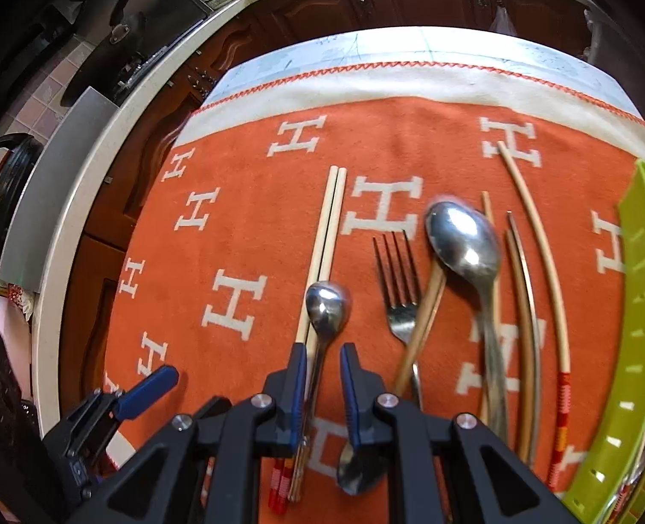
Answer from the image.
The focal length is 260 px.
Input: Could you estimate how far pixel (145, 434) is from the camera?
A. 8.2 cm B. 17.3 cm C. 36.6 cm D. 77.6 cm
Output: B.
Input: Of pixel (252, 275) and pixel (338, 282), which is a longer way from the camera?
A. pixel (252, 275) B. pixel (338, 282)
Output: A.
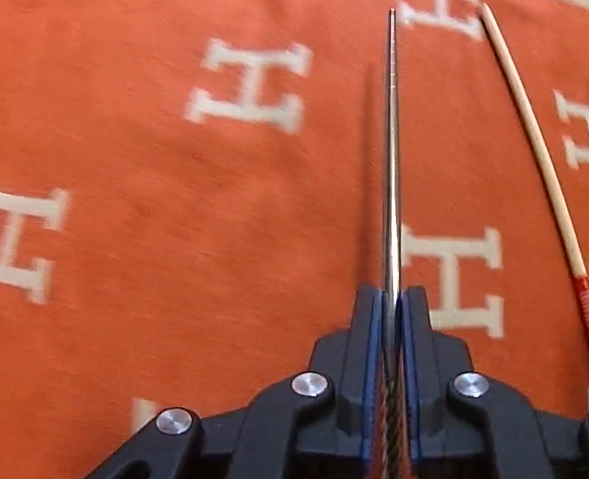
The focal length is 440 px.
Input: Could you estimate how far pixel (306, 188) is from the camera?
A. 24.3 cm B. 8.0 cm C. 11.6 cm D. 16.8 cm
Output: D.
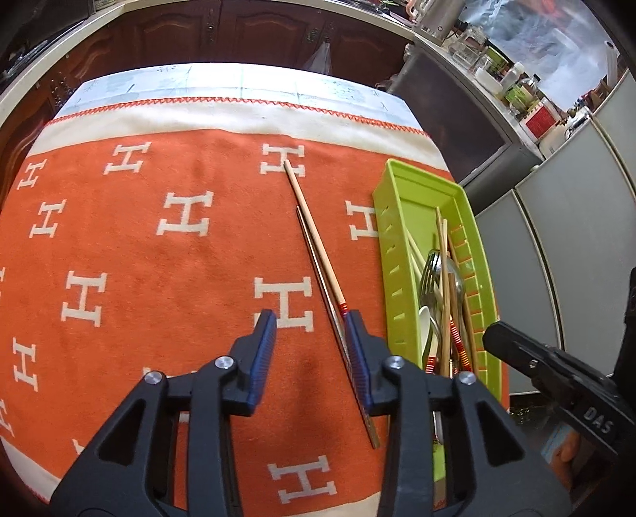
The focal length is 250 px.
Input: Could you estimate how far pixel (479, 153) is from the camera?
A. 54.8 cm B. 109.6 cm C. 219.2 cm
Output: A.
